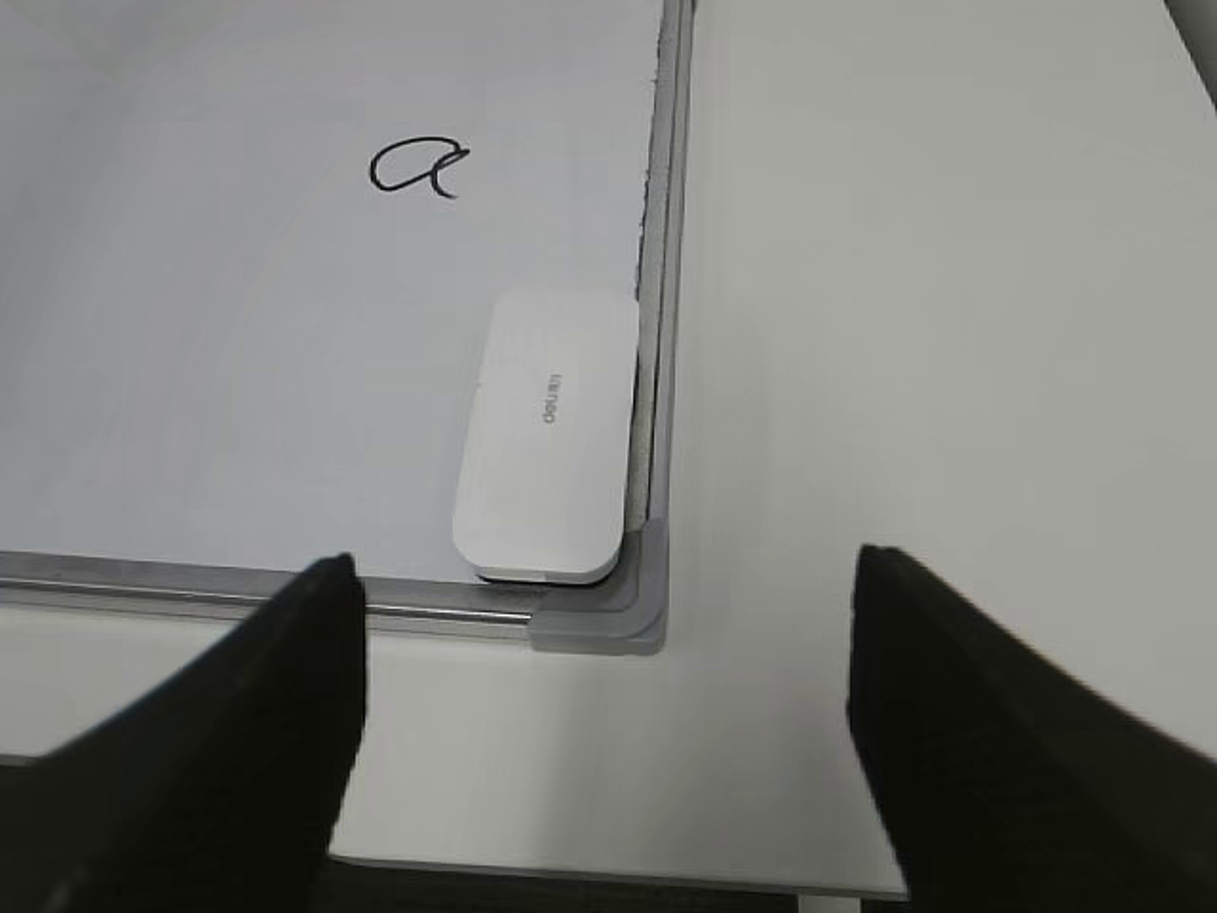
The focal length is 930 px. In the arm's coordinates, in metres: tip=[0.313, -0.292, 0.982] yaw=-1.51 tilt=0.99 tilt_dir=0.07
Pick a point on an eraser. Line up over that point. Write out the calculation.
Eraser: at (548, 436)
Where the gripper would land: (597, 851)
Error right in the picture ~ -0.018 m
Error up in the picture ~ 0.139 m
Picture right, in the arm's axes = (cos(yaw), sin(yaw)) = (cos(-1.51), sin(-1.51)) = (0.061, -0.998)
Picture up, in the arm's axes = (-sin(yaw), cos(yaw)) = (0.998, 0.061)
Move = error right * picture right + error up * picture up = -0.018 * (0.061, -0.998) + 0.139 * (0.998, 0.061) = (0.138, 0.026) m
Target = tip + move = (0.313, -0.292) + (0.138, 0.026) = (0.451, -0.266) m
Distance to move = sqrt(0.138**2 + 0.026**2) = 0.140 m
Lined up before moving (within 0.02 m)? 0.140 >= 0.02, so no
